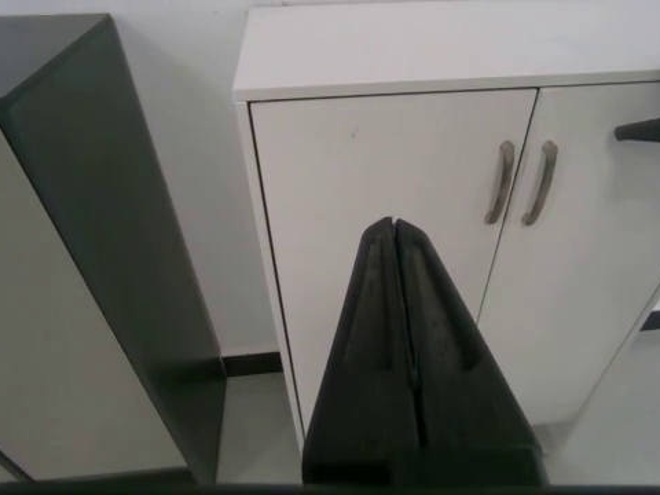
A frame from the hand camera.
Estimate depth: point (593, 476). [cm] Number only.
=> 79.9
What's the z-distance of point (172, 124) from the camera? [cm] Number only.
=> 62.3
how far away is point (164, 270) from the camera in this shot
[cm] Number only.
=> 64.8
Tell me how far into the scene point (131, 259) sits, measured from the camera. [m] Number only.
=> 0.538
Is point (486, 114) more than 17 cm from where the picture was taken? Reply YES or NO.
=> YES
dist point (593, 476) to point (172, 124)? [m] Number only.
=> 0.922
